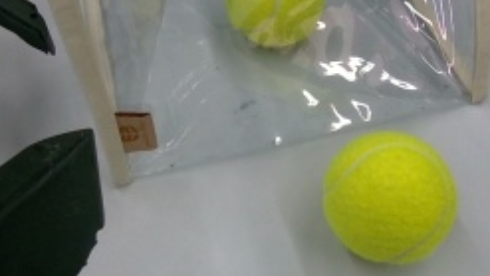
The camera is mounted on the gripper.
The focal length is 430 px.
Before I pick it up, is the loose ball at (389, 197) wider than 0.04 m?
Yep.
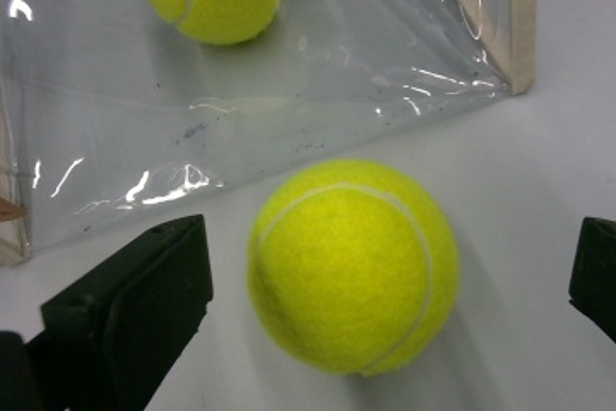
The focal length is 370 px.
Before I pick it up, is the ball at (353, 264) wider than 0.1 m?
Nope.
